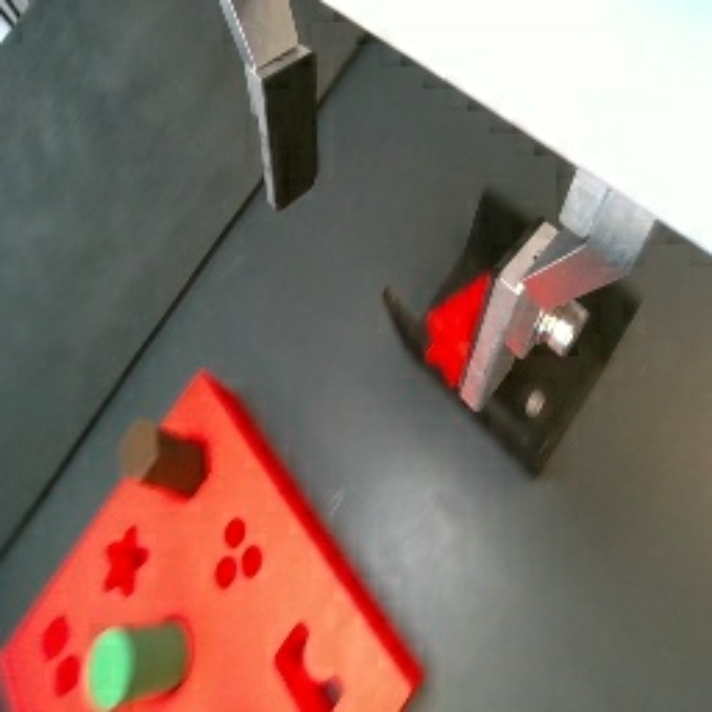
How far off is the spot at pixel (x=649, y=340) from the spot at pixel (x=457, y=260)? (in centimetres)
14.1
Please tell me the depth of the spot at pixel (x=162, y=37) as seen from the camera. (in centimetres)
39.4
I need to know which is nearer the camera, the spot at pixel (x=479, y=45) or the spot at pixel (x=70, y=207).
spot at pixel (x=479, y=45)
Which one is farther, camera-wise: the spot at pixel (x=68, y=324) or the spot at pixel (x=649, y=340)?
spot at pixel (x=68, y=324)
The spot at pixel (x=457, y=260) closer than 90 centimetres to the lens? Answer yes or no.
Yes
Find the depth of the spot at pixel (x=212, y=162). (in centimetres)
42.5
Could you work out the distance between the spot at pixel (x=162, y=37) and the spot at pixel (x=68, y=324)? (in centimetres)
21.9
